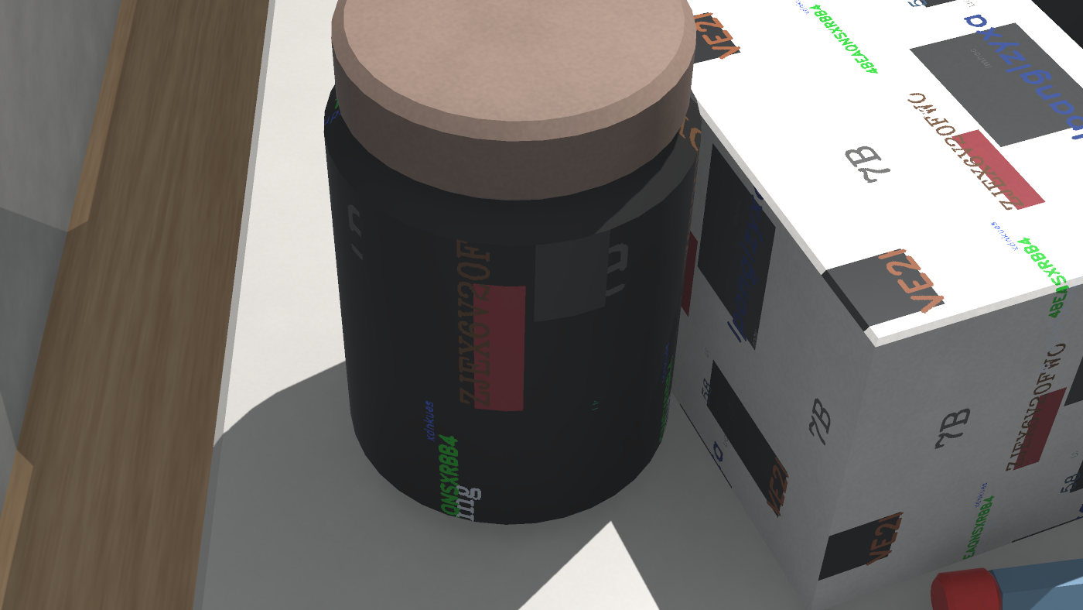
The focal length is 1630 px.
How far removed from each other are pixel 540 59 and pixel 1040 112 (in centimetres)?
9.0

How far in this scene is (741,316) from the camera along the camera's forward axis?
10.94 inches

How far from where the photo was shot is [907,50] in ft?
0.932

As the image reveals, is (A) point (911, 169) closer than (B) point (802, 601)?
Yes

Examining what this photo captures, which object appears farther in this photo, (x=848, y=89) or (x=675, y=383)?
(x=675, y=383)

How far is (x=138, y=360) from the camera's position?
1.345 metres

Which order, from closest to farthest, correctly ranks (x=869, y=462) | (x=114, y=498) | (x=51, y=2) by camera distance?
1. (x=869, y=462)
2. (x=114, y=498)
3. (x=51, y=2)

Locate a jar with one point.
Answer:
[511,242]

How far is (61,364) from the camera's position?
134.0 centimetres

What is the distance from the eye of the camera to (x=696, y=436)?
1.026ft

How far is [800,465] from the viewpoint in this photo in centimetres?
27.1

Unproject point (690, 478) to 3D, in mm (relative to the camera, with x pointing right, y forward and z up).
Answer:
(28, 306, -33)

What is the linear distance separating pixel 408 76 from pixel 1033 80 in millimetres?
112

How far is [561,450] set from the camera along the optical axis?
0.909 feet

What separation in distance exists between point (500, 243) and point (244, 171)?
1306 mm

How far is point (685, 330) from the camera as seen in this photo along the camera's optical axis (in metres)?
0.304

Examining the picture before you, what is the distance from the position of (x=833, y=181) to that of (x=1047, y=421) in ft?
0.180

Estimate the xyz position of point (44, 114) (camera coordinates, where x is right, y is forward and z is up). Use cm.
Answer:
(-42.1, 137.9, 16.1)
